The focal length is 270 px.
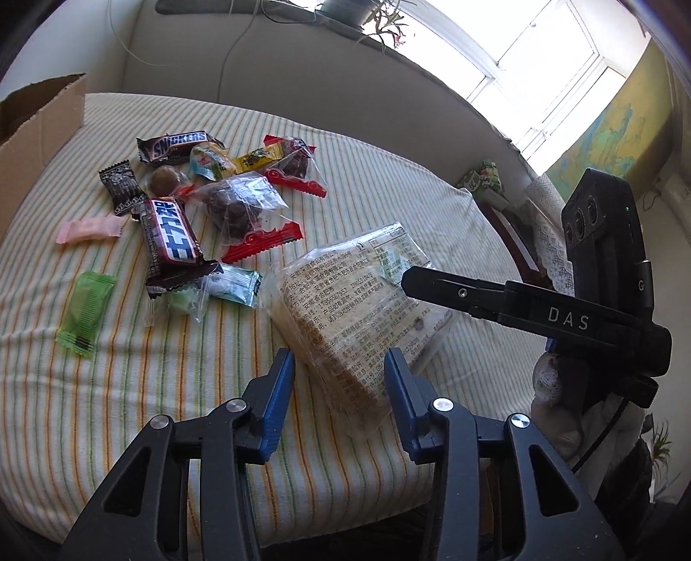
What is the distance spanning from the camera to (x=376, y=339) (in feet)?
0.42

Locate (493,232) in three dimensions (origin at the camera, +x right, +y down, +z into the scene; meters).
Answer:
(0.273, -0.096, 0.409)

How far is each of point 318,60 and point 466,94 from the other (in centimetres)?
134.5

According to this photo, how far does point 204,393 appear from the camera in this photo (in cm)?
10.4

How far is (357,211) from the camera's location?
0.821 ft

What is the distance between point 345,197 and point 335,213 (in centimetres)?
3.3

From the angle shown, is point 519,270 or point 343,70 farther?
point 519,270

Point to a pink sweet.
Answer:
(89,229)

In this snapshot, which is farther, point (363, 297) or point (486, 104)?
point (486, 104)

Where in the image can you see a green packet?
[87, 304]

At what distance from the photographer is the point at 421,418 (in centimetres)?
7.2

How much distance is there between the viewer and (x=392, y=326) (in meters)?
0.14

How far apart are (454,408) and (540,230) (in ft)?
4.38

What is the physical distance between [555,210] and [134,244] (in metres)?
1.50

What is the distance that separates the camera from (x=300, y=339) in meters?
0.12

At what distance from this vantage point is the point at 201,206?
0.543ft

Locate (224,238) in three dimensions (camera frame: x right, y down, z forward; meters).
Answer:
(-0.072, -0.030, 0.153)

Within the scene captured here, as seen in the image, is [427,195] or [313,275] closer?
[313,275]

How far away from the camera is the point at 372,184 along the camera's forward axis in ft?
0.97
